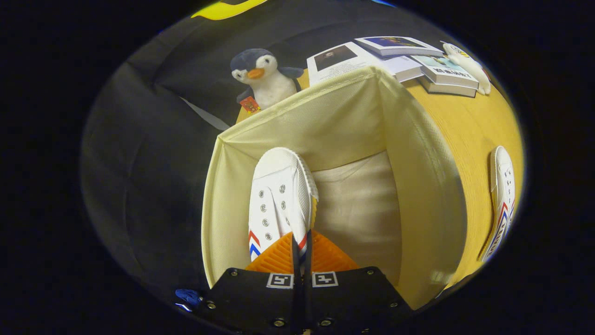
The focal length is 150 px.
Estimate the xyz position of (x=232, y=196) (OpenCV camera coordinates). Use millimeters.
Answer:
(-83, 31, 168)

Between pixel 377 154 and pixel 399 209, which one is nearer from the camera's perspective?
pixel 399 209

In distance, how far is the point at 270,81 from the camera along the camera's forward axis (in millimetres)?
274

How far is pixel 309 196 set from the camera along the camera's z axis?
13.2 cm

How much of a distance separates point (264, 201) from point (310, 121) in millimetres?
103

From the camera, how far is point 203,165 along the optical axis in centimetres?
70.3

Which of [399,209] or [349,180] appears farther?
[349,180]

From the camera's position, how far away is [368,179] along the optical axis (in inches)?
8.63

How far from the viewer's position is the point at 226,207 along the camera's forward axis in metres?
0.156

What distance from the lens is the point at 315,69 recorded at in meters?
0.296

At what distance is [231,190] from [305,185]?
9.4 cm

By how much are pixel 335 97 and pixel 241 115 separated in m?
0.567

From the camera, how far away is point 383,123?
0.146 metres

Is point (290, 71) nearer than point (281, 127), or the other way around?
point (281, 127)

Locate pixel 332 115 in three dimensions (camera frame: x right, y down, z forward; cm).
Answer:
(2.9, -6.4, 13.6)

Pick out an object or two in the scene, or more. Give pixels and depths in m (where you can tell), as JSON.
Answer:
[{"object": "white canvas shoe", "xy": [279, 195], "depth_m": 0.142}, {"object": "cream fabric storage box", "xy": [409, 167], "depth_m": 0.113}, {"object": "small white plush toy", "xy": [469, 65]}, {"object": "yellow wooden table", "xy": [469, 130]}, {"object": "plush penguin", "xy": [262, 77], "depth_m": 0.255}]

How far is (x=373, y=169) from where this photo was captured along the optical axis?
8.59 inches

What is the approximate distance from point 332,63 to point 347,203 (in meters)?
0.352
